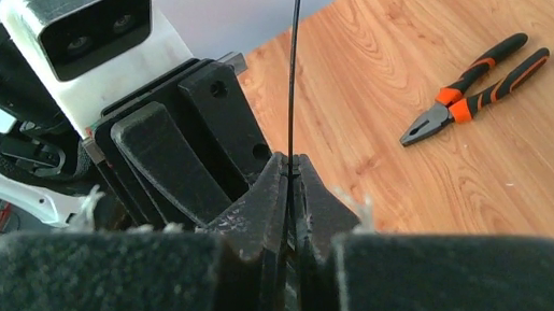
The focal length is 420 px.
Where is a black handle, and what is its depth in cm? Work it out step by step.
Location: (451, 94)
Edge pixels: (440, 102), (523, 33)
Apparent span = √((523 − 440)² + (102 − 33)²) = 108 px
True span ≈ 13.0 cm
Depth = focal length × true span / apparent span = 420 × 13.0 / 108 = 50.6 cm
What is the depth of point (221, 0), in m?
0.717
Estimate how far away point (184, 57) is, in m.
0.188
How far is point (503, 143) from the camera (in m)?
0.462
